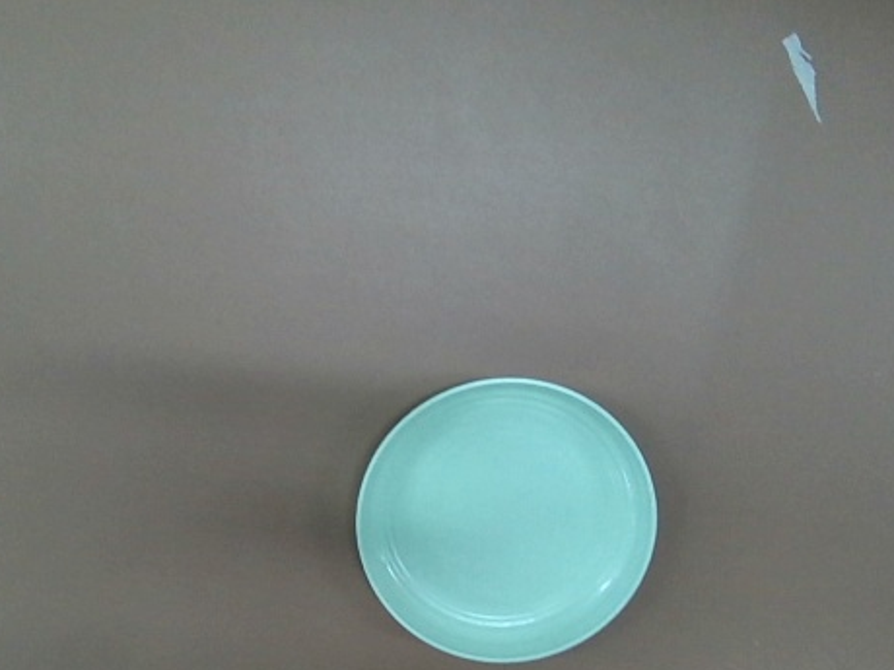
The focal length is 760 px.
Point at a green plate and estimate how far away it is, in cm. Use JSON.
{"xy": [506, 502], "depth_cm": 51.4}
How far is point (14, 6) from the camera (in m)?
0.458
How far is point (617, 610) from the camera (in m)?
0.504
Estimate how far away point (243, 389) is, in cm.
50.6
